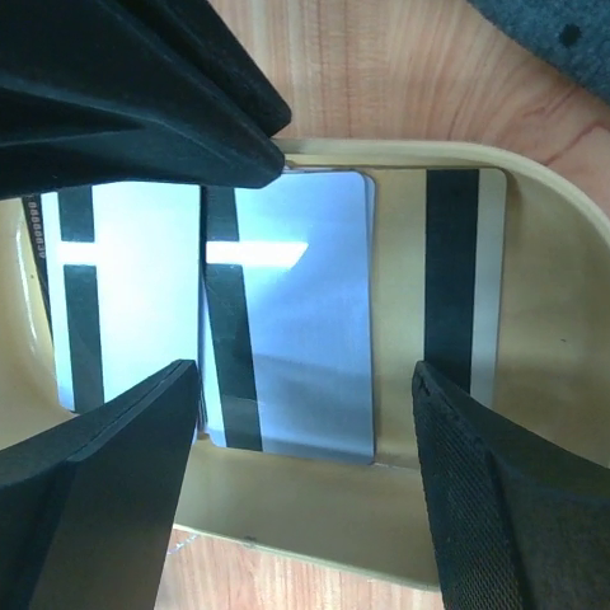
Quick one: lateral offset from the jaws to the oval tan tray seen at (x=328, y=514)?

Right 0.8 centimeters

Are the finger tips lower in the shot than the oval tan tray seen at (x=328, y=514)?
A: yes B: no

B

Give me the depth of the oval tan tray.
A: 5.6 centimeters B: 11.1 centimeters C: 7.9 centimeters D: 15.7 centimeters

D

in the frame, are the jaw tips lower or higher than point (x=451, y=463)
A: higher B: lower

A

